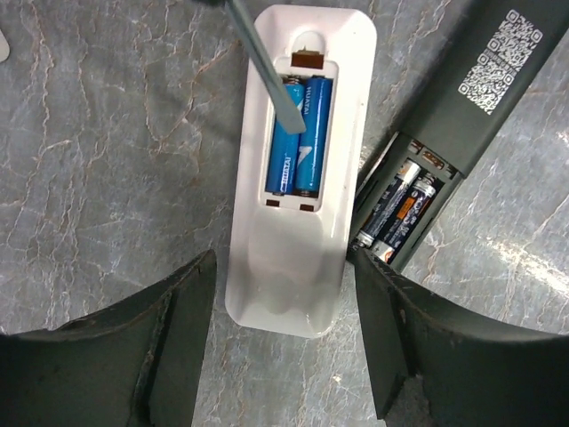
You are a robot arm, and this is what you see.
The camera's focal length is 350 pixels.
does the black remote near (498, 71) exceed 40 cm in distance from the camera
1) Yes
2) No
2
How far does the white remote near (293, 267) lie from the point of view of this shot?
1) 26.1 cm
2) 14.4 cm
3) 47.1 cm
2
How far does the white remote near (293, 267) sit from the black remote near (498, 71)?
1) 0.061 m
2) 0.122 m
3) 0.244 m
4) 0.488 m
2
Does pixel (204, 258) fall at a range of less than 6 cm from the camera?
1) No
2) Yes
1
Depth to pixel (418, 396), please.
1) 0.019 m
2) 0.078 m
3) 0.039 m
2
